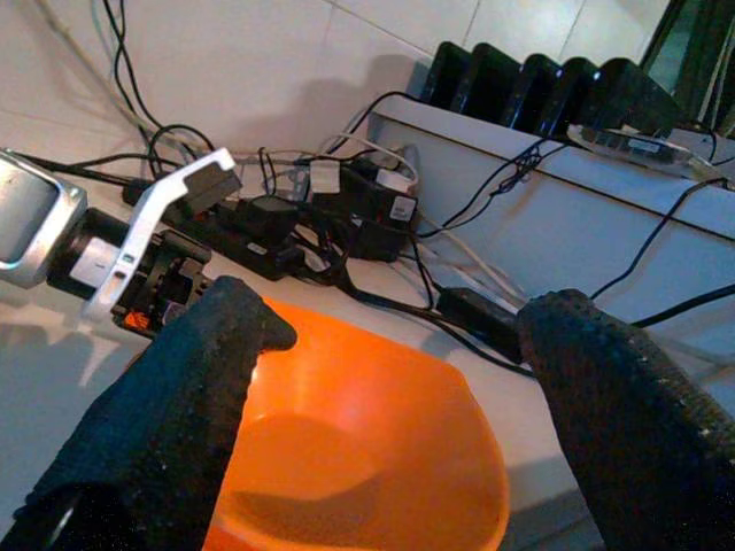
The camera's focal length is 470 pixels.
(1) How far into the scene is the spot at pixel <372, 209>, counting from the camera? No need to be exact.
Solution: It's roughly 25 inches from the lens.
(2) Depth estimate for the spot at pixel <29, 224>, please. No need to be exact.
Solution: The depth is 9 inches.
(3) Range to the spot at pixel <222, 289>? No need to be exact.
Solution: I'd say 4 inches.
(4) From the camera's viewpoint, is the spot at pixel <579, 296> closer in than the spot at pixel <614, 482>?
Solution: no
